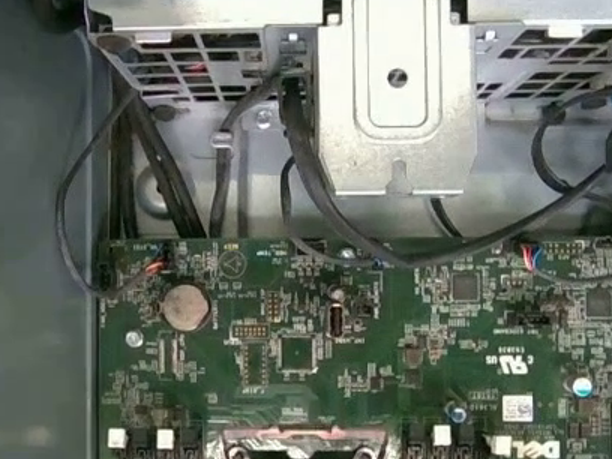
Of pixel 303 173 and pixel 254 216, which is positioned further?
pixel 254 216

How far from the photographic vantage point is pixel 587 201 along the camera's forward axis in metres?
0.282

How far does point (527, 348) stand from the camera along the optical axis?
0.264 metres

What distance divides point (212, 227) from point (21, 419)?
120 mm

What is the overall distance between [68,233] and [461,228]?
0.566 ft

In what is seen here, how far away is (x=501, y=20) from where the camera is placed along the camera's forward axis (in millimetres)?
192

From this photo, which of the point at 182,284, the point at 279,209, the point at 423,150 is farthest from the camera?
the point at 279,209

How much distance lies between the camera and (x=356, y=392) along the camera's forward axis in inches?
10.26

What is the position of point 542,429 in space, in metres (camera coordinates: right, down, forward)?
(0.103, 0.088, 0.262)

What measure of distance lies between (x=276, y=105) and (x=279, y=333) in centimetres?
10.4

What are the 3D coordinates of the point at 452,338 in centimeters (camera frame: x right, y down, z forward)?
(6.4, 4.8, 26.4)

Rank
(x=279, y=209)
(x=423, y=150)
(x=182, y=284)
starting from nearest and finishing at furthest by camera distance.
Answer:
(x=423, y=150), (x=182, y=284), (x=279, y=209)

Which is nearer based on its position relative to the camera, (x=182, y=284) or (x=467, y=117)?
(x=467, y=117)

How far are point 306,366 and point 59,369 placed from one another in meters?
0.103

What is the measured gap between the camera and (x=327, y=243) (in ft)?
0.868

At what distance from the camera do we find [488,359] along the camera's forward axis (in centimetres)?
26.4

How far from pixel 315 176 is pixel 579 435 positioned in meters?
0.172

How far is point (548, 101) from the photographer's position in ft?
0.919

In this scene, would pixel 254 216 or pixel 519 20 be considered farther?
pixel 254 216

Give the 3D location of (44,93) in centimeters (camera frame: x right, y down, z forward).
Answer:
(-9.4, -4.9, 20.9)

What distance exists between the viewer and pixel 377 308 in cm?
26.4

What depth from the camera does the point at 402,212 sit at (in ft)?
0.917

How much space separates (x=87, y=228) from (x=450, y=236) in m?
0.162
